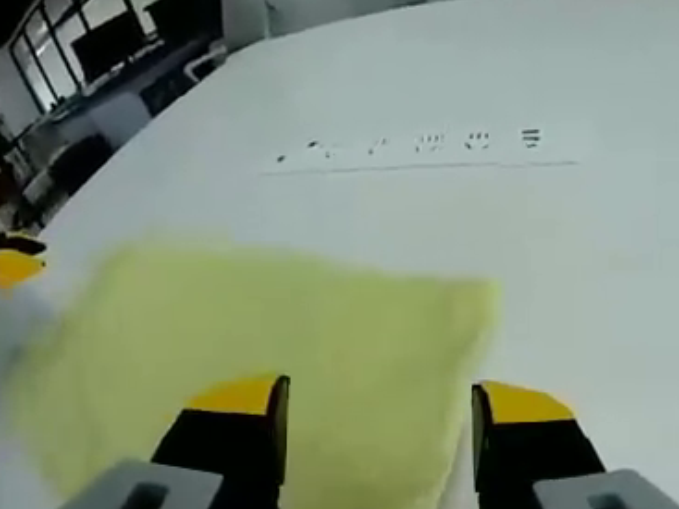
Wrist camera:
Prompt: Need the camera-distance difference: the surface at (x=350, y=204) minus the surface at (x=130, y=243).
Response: -8.2 cm

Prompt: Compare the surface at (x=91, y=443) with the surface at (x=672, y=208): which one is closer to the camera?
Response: the surface at (x=672, y=208)

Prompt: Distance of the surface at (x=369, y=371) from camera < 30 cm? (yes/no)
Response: yes

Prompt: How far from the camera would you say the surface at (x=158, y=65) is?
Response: 182.2 cm

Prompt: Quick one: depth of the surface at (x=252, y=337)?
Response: 22.0 cm

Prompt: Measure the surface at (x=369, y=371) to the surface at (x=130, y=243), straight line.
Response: 30.3 cm

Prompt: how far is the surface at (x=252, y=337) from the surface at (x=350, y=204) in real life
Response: 12.1 cm

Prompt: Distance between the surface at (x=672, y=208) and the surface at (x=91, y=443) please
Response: 39.5 cm

